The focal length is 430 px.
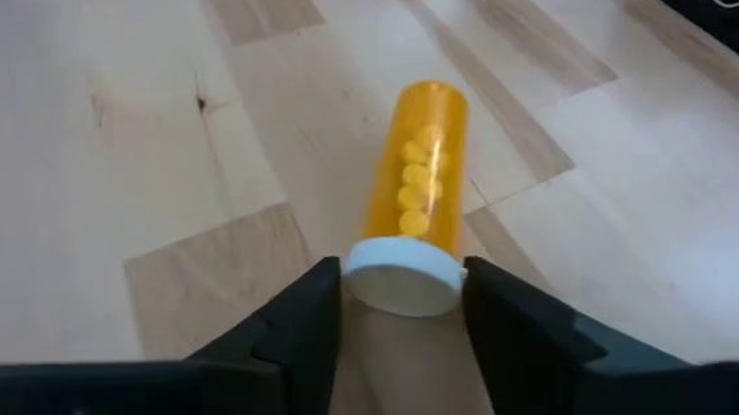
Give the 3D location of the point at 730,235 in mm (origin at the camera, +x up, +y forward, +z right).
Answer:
(-8, 125, 105)

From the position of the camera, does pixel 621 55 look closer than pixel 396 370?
No

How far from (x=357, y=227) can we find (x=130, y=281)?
6.1 centimetres

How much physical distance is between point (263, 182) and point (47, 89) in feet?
0.29

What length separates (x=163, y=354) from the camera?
0.10 meters

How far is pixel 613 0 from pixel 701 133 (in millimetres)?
79

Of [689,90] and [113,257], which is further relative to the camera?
[689,90]

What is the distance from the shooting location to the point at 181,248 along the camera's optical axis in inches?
4.50

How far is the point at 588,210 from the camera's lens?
0.13 m

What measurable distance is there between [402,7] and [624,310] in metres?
0.14

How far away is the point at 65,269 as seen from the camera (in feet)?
0.36

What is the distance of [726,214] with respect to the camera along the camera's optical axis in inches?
5.10

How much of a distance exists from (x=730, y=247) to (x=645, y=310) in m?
0.04

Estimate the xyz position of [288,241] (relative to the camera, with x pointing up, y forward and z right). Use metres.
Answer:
(-0.009, 0.117, -0.022)

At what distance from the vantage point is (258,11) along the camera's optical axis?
172mm

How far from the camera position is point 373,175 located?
131 mm

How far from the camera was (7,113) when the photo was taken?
5.40 inches

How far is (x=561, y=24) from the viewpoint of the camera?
0.584ft

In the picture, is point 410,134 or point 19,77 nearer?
point 410,134

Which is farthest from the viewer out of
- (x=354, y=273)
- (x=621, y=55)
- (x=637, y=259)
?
(x=621, y=55)

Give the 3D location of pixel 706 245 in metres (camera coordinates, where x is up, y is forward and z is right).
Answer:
(-0.011, 0.123, 0.096)

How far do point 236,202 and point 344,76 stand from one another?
0.06 metres

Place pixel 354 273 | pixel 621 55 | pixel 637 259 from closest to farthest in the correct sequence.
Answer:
1. pixel 354 273
2. pixel 637 259
3. pixel 621 55
